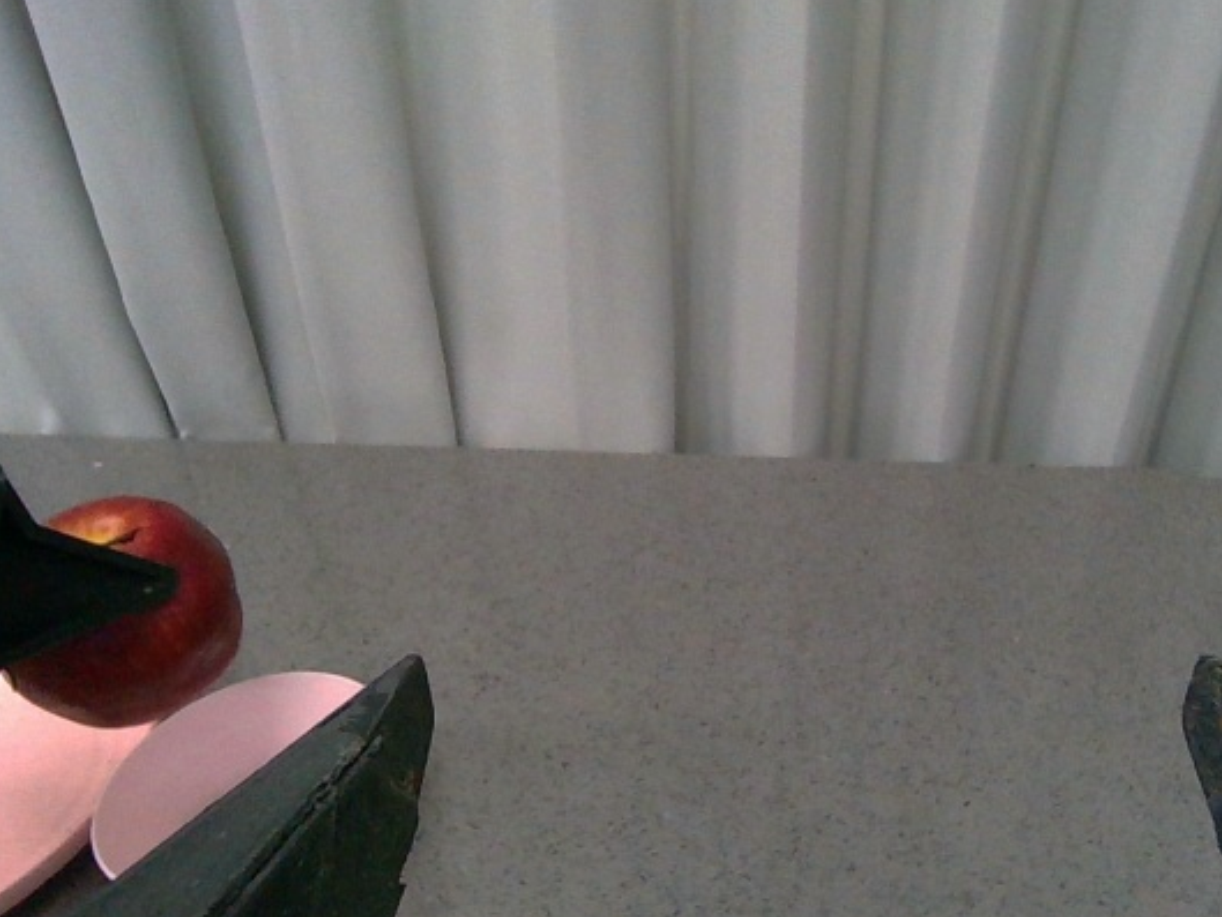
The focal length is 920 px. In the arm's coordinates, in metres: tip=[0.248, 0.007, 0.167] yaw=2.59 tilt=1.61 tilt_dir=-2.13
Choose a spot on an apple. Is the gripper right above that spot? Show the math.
Apple: pixel (135, 613)
Going straight down, the gripper lands: below the image
Error right in the image ~ -0.185 m
Error up in the image ~ 0.146 m
Image right, in the arm's axes = (cos(yaw), sin(yaw)) = (cos(2.59), sin(2.59)) = (-0.852, 0.524)
Image up, in the arm's axes = (-sin(yaw), cos(yaw)) = (-0.524, -0.852)
Move = error right * image right + error up * image up = -0.185 * (-0.852, 0.524) + 0.146 * (-0.524, -0.852) = (0.081, -0.221) m
Goal = tip + move = (0.248, 0.007) + (0.081, -0.221) = (0.329, -0.214) m
Length of the move = sqrt(0.081**2 + (-0.221)**2) = 0.235 m
Lined up (within 0.02 m)? 0.235 >= 0.02, so no
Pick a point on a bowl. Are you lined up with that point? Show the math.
Bowl: pixel (209, 765)
Going straight down, the gripper lands: below the image
Error right in the image ~ -0.245 m
Error up in the image ~ 0.230 m
Image right, in the arm's axes = (cos(yaw), sin(yaw)) = (cos(2.59), sin(2.59)) = (-0.852, 0.524)
Image up, in the arm's axes = (-sin(yaw), cos(yaw)) = (-0.524, -0.852)
Move = error right * image right + error up * image up = -0.245 * (-0.852, 0.524) + 0.230 * (-0.524, -0.852) = (0.088, -0.324) m
Goal = tip + move = (0.248, 0.007) + (0.088, -0.324) = (0.336, -0.317) m
Length of the move = sqrt(0.088**2 + (-0.324)**2) = 0.336 m
Lined up (within 0.02 m)? 0.336 >= 0.02, so no
